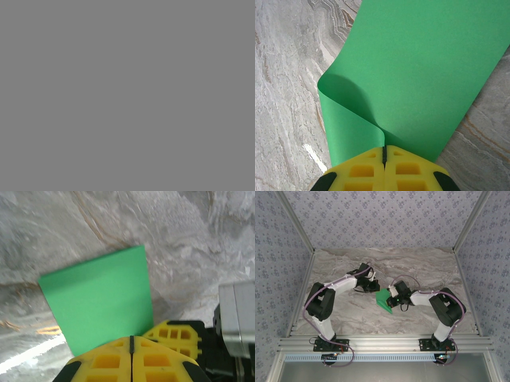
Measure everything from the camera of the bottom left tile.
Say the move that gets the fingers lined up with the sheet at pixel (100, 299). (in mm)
Left by 29 mm, up by 0 mm

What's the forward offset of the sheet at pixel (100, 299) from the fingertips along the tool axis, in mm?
55 mm

